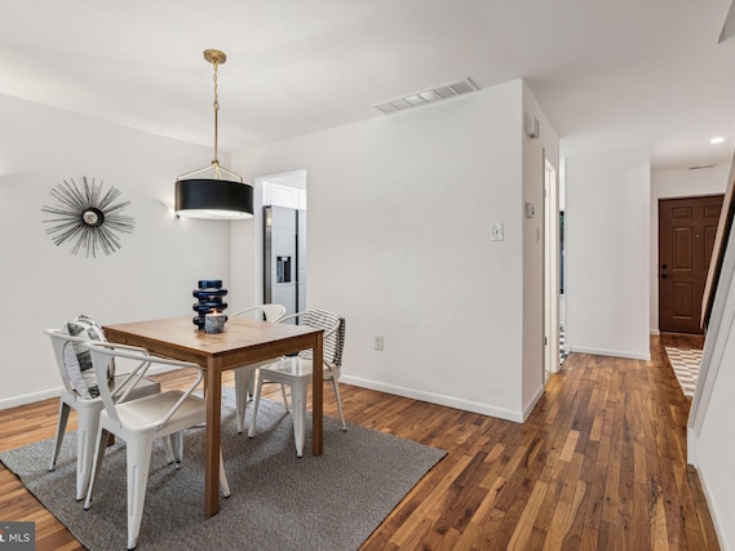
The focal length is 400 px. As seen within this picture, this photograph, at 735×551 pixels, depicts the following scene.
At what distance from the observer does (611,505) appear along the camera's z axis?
1932 millimetres

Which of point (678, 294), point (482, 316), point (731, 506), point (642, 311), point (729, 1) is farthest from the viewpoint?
point (678, 294)

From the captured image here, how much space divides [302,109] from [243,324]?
1930mm

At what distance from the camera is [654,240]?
6356mm

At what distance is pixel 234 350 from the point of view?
1916 mm

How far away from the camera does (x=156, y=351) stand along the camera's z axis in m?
2.21

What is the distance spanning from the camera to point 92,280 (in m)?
3.64

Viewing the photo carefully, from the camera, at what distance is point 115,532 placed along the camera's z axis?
1.69 m

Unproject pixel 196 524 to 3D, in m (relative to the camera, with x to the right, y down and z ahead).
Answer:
(-0.76, 1.10, 1.76)

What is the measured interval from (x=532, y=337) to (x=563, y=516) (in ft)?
5.12

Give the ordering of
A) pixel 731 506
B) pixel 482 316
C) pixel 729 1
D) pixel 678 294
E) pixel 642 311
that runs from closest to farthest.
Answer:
1. pixel 731 506
2. pixel 729 1
3. pixel 482 316
4. pixel 642 311
5. pixel 678 294

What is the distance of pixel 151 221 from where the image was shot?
4.09 metres

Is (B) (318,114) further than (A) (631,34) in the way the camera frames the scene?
Yes

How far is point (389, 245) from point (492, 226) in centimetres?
93

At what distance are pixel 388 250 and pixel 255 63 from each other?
177 cm

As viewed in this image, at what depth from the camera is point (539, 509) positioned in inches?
74.7

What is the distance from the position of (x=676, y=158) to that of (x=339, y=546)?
6151 millimetres

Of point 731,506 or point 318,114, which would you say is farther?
point 318,114

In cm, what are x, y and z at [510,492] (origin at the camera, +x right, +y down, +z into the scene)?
(72, 109, 203)

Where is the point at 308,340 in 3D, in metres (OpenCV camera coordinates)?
(-0.36, 0.39, 2.40)

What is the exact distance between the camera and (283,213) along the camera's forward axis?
16.6ft

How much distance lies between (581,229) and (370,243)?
3040 mm
